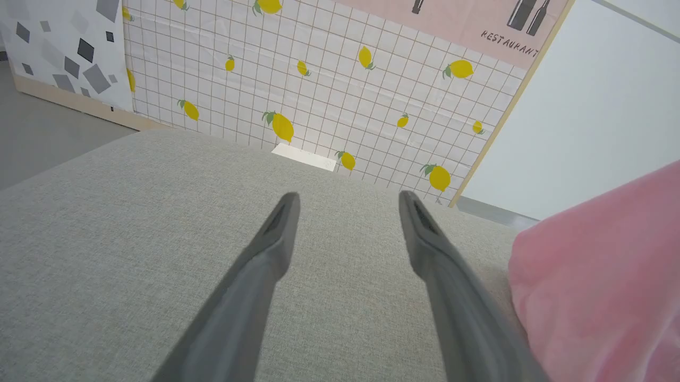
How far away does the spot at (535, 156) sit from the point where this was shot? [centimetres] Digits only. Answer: 101
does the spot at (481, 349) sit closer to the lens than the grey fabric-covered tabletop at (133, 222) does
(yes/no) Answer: Yes.
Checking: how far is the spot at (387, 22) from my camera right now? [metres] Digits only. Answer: 0.72
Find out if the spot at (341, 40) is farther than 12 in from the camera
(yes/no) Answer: Yes.
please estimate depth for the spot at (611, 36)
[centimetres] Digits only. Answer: 79
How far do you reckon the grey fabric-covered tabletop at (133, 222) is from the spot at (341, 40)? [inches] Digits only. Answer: 28
